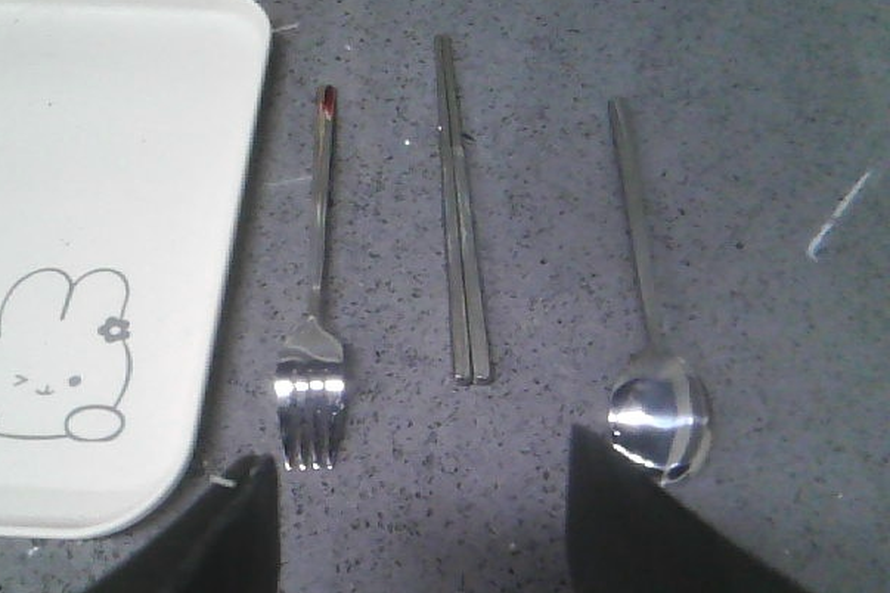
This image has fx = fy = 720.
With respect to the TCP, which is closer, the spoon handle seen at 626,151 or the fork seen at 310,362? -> the fork
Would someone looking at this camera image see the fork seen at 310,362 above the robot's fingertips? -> yes
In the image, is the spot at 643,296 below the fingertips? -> no
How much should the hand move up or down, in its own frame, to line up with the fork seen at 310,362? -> down 0.044 m
